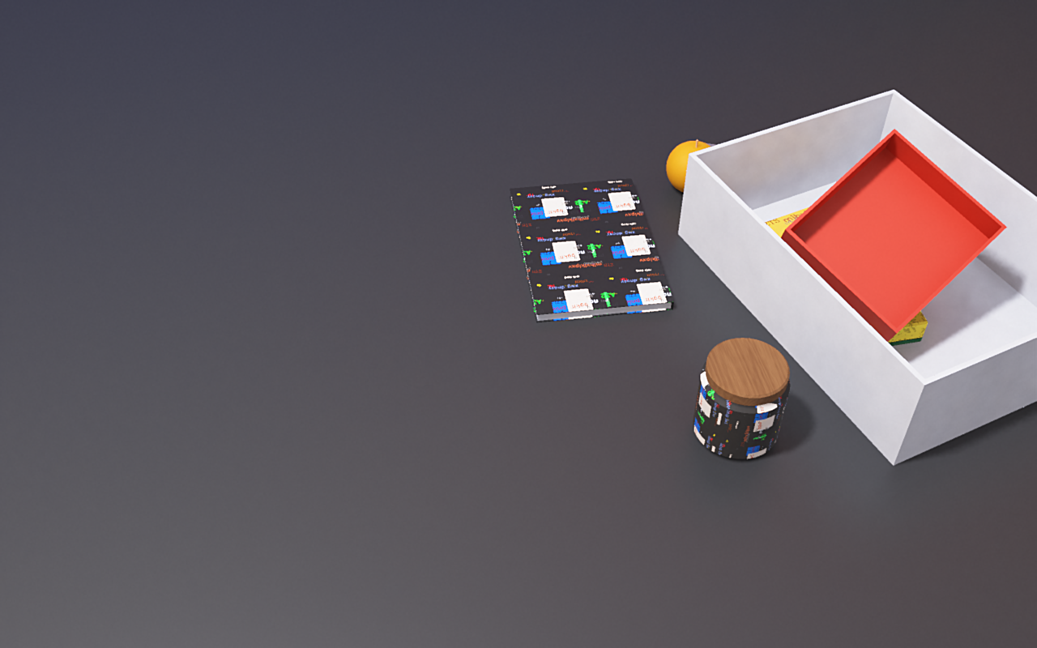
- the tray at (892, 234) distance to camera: 1.2 meters
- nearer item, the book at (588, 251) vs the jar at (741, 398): The jar
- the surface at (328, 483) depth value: 1.1 meters
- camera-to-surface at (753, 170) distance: 1.3 meters
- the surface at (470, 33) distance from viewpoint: 1.7 meters
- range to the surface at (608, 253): 1.3 meters
